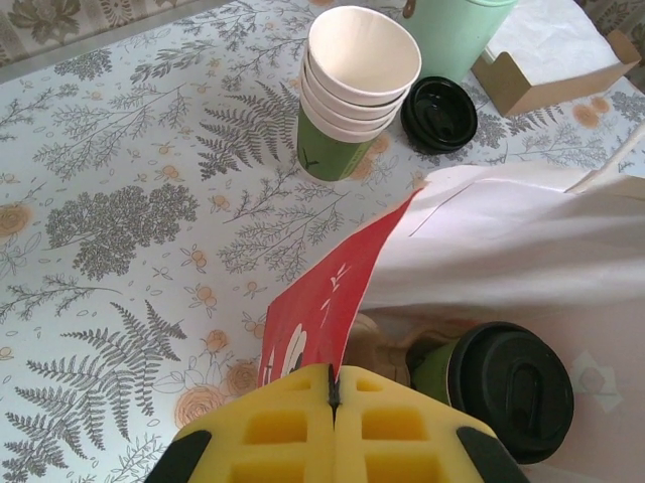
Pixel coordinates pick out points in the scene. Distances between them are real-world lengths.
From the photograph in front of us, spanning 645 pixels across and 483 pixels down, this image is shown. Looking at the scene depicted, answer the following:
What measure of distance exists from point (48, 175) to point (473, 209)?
0.391 metres

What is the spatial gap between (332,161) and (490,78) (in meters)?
0.292

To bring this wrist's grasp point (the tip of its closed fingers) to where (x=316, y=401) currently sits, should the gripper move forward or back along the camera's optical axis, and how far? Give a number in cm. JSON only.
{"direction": "back", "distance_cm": 2.1}

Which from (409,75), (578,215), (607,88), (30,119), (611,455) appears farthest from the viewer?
(607,88)

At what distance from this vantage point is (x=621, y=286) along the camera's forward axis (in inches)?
7.87

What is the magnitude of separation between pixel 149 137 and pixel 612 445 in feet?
1.468

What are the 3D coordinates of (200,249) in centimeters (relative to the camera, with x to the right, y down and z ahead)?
(-11.9, 0.7, 37.1)

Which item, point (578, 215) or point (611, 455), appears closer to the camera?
point (578, 215)

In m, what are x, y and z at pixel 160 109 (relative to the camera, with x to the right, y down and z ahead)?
(-0.177, -0.143, 0.419)

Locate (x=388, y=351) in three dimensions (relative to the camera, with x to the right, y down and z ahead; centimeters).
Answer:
(5.1, 9.0, 32.0)

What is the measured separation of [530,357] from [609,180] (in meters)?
0.148

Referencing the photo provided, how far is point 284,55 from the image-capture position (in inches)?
18.95

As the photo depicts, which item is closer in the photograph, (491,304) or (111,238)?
(491,304)

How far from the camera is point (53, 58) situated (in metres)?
0.428

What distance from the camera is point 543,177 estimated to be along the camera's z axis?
0.123 metres

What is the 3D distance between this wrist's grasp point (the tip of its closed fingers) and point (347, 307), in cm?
1.9

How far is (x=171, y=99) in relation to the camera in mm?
426

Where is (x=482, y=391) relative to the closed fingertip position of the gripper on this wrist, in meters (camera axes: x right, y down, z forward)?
(0.090, 0.054, 0.135)

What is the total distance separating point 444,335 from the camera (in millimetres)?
317

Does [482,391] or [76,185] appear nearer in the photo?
[482,391]

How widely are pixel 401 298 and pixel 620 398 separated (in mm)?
133

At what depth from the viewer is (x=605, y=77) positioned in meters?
0.540

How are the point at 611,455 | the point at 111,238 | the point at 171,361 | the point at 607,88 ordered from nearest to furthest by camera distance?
the point at 611,455
the point at 171,361
the point at 111,238
the point at 607,88

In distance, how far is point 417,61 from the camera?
300 millimetres

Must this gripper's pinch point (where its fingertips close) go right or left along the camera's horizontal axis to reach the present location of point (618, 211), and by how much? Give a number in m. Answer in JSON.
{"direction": "right", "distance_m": 0.107}

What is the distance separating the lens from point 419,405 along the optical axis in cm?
7.1

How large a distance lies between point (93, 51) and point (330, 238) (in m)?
0.334
